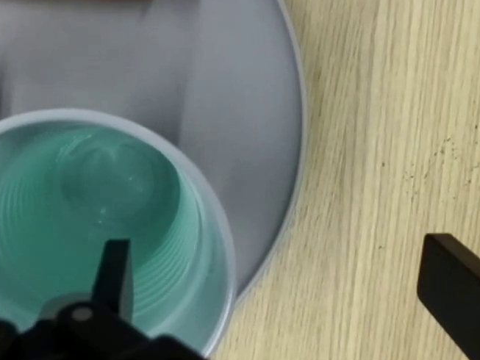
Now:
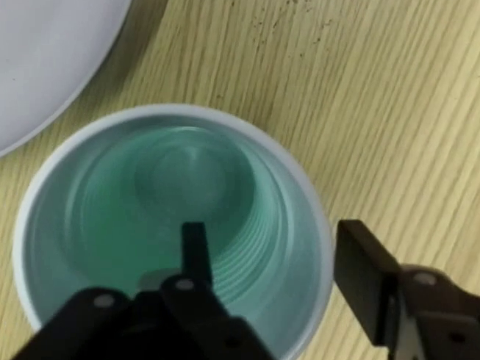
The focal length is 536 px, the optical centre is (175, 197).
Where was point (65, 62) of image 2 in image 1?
[236, 247]
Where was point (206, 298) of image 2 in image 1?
on the gripper
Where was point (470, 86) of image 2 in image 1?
out of view
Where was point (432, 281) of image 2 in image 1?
on the gripper
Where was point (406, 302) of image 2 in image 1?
on the gripper
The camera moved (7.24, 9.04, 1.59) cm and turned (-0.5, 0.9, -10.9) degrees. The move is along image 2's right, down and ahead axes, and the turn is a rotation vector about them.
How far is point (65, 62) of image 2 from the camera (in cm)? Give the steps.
Match in image 1: (236, 247)
Lens distortion: small
With the camera's turn undone = (236, 247) rotated by (0.5, -0.9, 10.9) degrees = (217, 252)
Parallax in y = 252 − 62 = 190 px
Pixels from centre = 252 − 197 = 55 px
Depth = (focal length × move down − pixels from centre × move ahead) ÷ parallax = (536 × 9.04 − 55 × 1.59) ÷ 190 = (4845.44 − 87.45) ÷ 190 = 4757.99 ÷ 190 = 25.0 cm
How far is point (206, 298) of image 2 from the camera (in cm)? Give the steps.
Match in image 1: it moves with the camera, so can't triangulate
Depth ≈ 11.7 cm
